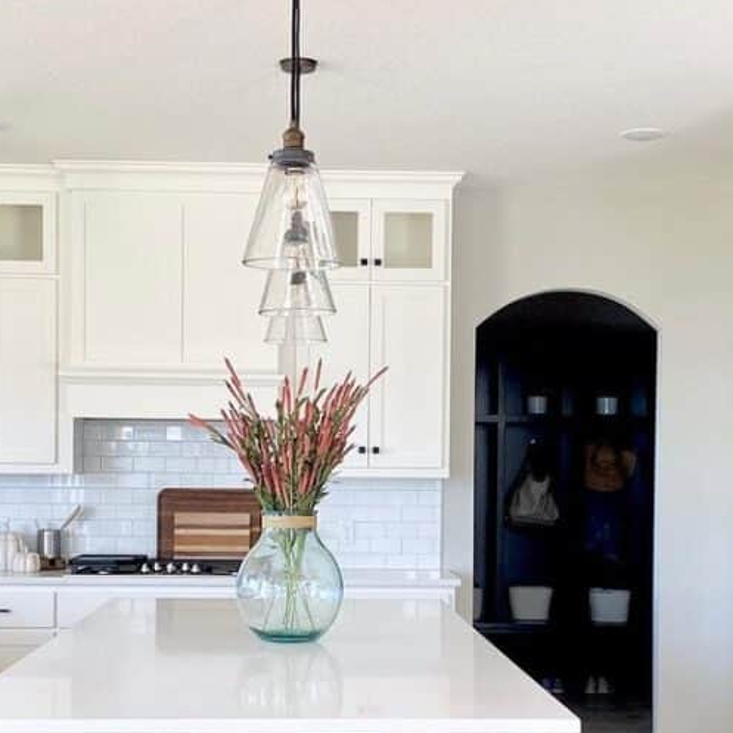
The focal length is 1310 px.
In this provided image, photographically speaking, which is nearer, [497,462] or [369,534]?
[369,534]

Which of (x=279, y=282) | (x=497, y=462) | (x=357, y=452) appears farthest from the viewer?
(x=497, y=462)

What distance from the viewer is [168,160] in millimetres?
5579

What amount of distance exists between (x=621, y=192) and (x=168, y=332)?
84.9 inches

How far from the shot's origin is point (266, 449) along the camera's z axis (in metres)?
2.96

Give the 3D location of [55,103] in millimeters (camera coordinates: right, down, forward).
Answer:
(-1102, -922, 4740)

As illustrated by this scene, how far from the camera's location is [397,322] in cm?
568

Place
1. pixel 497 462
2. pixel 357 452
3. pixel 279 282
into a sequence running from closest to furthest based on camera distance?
pixel 279 282 < pixel 357 452 < pixel 497 462

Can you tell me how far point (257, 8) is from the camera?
12.3 ft

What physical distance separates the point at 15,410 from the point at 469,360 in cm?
203

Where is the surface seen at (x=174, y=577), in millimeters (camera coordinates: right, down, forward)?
(-802, 881, 5427)

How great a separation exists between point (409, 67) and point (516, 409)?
498 centimetres

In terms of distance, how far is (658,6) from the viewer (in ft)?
12.3

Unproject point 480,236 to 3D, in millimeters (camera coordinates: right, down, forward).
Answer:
(515, -583, 6071)

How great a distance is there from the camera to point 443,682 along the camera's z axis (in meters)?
2.59

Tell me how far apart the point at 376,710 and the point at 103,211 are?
12.4ft

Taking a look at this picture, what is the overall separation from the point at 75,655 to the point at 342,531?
3079 millimetres

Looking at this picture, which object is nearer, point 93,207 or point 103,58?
point 103,58

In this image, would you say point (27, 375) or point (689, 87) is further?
point (27, 375)

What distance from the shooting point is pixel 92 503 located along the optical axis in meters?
5.94

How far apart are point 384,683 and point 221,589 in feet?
9.33

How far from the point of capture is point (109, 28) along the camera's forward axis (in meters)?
3.95

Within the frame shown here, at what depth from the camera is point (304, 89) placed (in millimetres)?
4505
